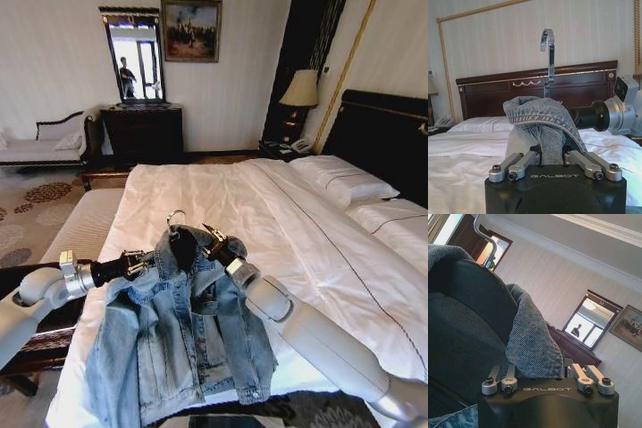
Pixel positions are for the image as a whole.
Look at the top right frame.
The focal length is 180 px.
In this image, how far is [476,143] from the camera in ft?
3.994

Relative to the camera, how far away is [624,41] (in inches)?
68.38

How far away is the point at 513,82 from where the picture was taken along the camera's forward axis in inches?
82.17

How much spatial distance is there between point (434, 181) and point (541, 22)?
1803 millimetres

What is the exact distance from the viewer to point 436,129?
6.956 ft

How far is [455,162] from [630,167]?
931 millimetres

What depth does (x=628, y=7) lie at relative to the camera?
169.1 centimetres

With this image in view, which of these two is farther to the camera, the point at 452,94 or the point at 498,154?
the point at 452,94

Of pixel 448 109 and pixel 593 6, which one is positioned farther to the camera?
pixel 448 109

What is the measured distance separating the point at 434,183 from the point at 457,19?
6.998 feet

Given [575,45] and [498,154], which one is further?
[575,45]

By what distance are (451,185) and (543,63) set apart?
156.6cm

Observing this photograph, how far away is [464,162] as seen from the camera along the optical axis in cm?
99.4

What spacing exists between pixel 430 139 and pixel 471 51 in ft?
4.190

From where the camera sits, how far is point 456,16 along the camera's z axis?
226.0cm

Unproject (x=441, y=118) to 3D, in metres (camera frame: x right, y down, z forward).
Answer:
(-1.261, 0.155, 2.399)

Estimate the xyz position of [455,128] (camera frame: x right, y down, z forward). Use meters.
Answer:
(-0.848, 0.237, 1.891)

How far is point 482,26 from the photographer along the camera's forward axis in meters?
2.170

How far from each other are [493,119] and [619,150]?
1.450 metres

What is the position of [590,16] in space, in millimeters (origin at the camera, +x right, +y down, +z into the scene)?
(572, -938, 1804)

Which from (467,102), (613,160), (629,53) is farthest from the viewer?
(467,102)

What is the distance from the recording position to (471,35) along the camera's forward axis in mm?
2234

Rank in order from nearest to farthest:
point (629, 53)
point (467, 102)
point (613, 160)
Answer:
1. point (613, 160)
2. point (629, 53)
3. point (467, 102)
